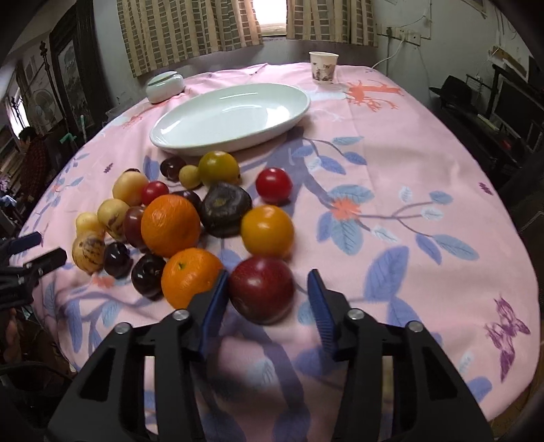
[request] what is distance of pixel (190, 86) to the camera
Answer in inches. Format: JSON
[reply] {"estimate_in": 22.0}
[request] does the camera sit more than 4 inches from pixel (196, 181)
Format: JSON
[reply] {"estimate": true}
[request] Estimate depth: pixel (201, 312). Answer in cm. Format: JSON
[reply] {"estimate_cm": 8.1}
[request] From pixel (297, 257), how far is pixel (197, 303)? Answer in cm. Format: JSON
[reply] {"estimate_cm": 8.3}
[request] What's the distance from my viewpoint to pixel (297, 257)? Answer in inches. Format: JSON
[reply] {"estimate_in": 5.9}
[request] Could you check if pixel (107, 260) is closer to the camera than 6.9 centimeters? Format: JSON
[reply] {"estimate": false}
